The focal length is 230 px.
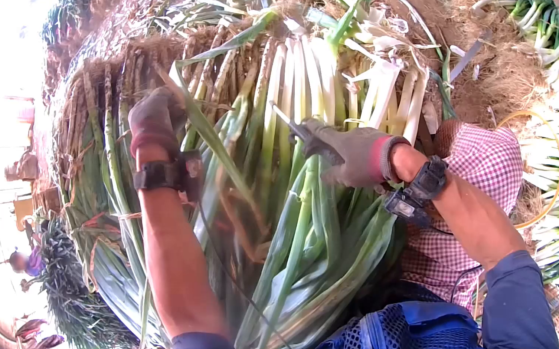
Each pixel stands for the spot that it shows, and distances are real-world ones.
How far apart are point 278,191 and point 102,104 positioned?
0.59 meters

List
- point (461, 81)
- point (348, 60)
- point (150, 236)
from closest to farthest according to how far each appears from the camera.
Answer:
point (150, 236), point (348, 60), point (461, 81)

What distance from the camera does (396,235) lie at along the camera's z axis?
398mm

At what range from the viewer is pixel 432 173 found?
0.722 ft

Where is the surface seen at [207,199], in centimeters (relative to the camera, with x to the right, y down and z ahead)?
(-12.8, 4.5, 39.0)

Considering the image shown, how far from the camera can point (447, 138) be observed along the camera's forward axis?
430 mm

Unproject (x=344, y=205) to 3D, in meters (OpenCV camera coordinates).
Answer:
(0.112, 0.055, 0.383)

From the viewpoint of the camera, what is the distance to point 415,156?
24.2cm

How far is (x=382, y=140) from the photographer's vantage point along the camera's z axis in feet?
0.86

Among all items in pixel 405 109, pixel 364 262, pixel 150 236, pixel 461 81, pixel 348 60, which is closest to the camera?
pixel 150 236

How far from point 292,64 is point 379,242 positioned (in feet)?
1.42

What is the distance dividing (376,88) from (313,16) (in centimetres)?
25.4

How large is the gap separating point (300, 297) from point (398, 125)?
0.38 m

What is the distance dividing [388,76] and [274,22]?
346 millimetres

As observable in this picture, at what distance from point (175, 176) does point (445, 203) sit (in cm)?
34.2

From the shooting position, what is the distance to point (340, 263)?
13.11 inches

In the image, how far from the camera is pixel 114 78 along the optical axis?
0.53 meters

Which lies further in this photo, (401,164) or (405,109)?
(405,109)

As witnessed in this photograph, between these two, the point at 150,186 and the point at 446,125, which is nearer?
the point at 150,186

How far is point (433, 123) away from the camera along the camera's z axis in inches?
24.43

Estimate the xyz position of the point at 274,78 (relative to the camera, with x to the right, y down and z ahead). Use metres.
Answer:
(-0.011, -0.224, 0.500)

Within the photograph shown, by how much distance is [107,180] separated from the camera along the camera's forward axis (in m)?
0.42

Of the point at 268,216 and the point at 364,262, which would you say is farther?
the point at 268,216
